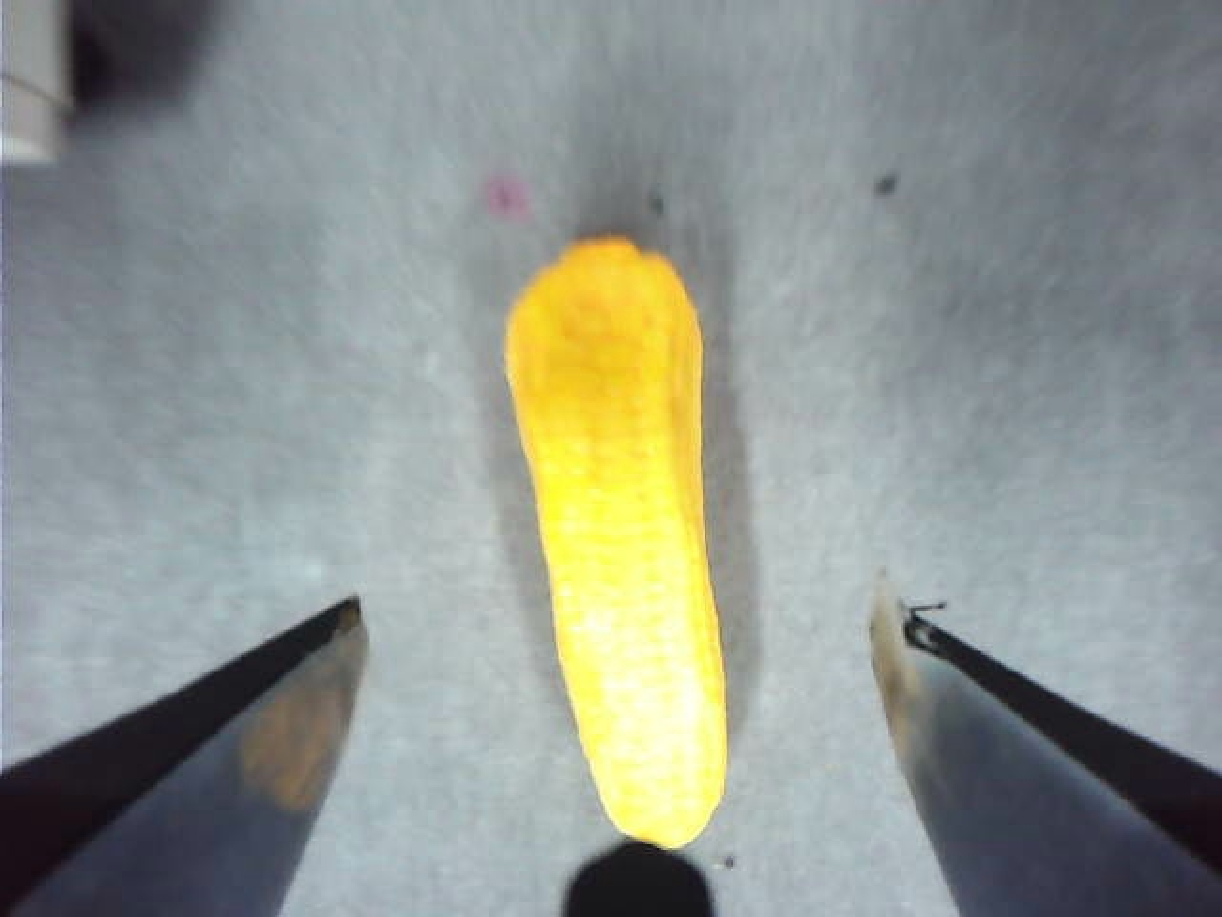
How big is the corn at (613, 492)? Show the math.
True span ≈ 12.8 cm
Edges: (595, 240), (638, 838)
Apparent span = √((638 - 595)² + (838 - 240)²) = 600 px
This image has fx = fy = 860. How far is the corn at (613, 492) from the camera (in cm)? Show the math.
Distance from the camera = focal length × true span / apparent span = 860 × 12.8 / 600 = 18.3 cm
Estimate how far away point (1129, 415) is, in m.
0.200
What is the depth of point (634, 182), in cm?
20.5
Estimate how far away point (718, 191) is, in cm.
20.4
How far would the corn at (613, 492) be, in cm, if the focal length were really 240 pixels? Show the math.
Distance from the camera = focal length × true span / apparent span = 240 × 12.8 / 600 = 5.1 cm
